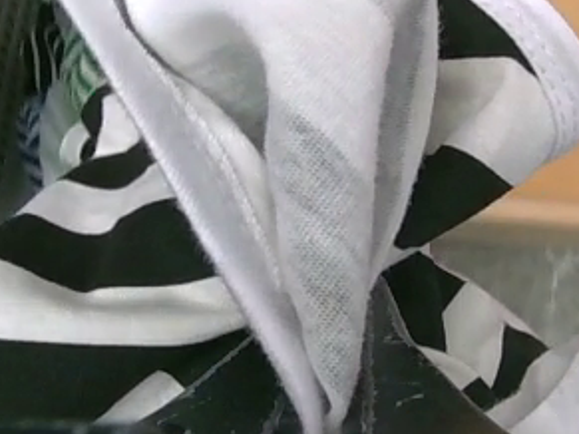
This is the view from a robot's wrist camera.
Is the surface at <534, 323> nearer the camera than the surface at <337, 243>, or is it the reverse?
Options: the surface at <337, 243> | the surface at <534, 323>
the surface at <337, 243>
Is the surface at <412, 92> nearer the camera than the surface at <195, 387>, or is it the reverse?
Options: the surface at <195, 387> | the surface at <412, 92>
the surface at <195, 387>
Is the surface at <484, 32> nearer the camera than the surface at <168, 409>, or is it the reverse?
Options: the surface at <484, 32> | the surface at <168, 409>
the surface at <168, 409>
How far into the scene is the surface at <329, 301>, counting from the camera?
Options: 90.6 centimetres | 20.8 centimetres | 9.9 centimetres | 43.4 centimetres
9.9 centimetres
The surface at <412, 92> from the surface at <484, 32>, distance?
Options: 2.8 centimetres | 4.0 centimetres
2.8 centimetres
how far away is the surface at <195, 387> from the surface at <534, 323>
Options: 70.7 centimetres | 43.6 centimetres | 26.9 centimetres | 16.6 centimetres
43.6 centimetres
